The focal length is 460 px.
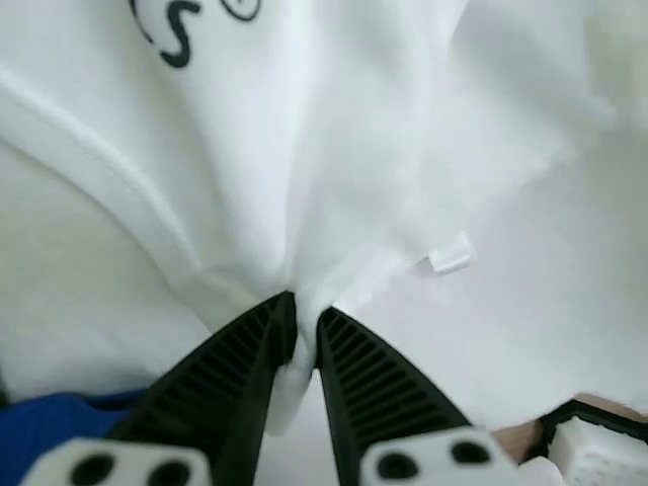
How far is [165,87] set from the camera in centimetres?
13.0

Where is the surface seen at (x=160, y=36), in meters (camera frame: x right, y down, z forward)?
(-0.038, -0.049, 0.114)

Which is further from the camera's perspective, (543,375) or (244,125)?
(543,375)

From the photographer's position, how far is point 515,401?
19.5 cm

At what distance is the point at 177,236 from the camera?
15.0 cm

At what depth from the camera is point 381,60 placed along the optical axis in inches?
5.23

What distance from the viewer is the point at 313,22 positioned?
12.9 centimetres

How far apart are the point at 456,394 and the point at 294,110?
0.435 feet

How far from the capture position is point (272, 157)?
5.51 inches

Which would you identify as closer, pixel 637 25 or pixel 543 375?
pixel 637 25

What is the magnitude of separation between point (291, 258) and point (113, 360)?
0.250ft

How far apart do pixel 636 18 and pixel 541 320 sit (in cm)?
10.4

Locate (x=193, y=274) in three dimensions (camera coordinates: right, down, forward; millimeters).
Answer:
(-40, 13, 155)

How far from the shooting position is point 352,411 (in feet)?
0.301

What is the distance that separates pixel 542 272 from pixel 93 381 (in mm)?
166

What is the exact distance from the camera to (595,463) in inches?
7.60
